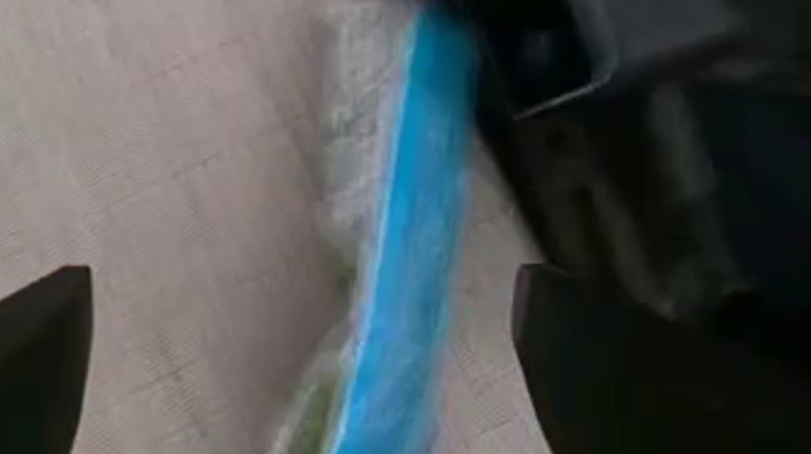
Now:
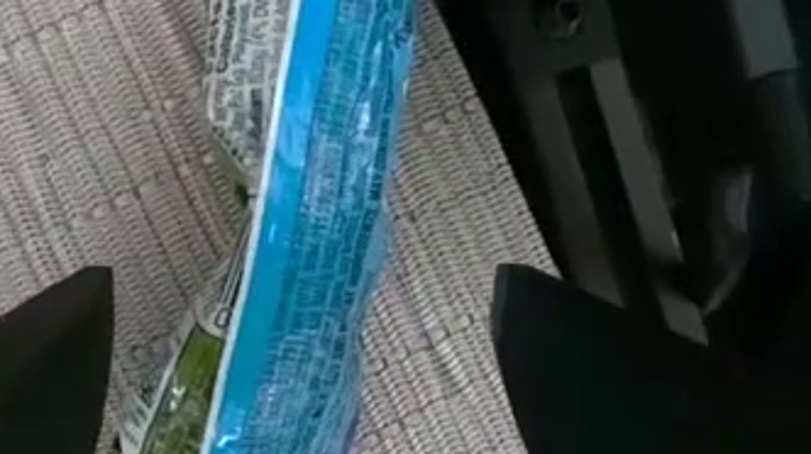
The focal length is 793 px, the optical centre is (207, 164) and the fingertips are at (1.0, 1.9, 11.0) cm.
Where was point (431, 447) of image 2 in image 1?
out of view
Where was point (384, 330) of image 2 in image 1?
[453, 374]
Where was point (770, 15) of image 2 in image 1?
[696, 159]
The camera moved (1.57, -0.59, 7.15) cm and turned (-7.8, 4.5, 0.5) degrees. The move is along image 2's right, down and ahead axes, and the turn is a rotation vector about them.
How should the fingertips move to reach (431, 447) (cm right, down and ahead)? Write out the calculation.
In image 1: out of view, so can't triangulate
Depth ≈ 15.5 cm
Right of the camera = (x - centre x) · depth / focal length = (431 - 207) · 15.5 / 793 = 4.4 cm
Down from the camera = (y - centre y) · depth / focal length = (447 - 164) · 15.5 / 793 = 5.5 cm
Offset = (right, down, depth) - fingertips = (4.4, 5.5, 15.5) - (1.0, 1.9, 11.0) = (3.4, 3.6, 4.5) cm
Between the fingers? no
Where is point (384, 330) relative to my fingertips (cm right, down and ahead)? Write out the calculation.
In image 1: (453, 374)
Lens distortion: small
Corrected for the turn = (453, 374) rotated by (7.8, -4.5, -0.5) degrees = (382, 257)
Parallax in y = 257 - 330 = -73 px
Pixels from centre = 257 - 164 = 93 px
Depth = (focal length · move down - pixels from centre · move ahead) / parallax = (793 · (-0.59) - 93 · 7.15) / (-73) = (-467.87 - 664.95) / (-73) = -1132.82 / (-73) = 15.5 cm
Right of the camera = (x - centre x) · depth / focal length = (384 - 207) · 15.5 / 793 = 3.5 cm
Down from the camera = (y - centre y) · depth / focal length = (330 - 164) · 15.5 / 793 = 3.2 cm
Offset = (right, down, depth) - fingertips = (3.5, 3.2, 15.5) - (1.0, 1.9, 11.0) = (2.5, 1.3, 4.5) cm
Between the fingers? no
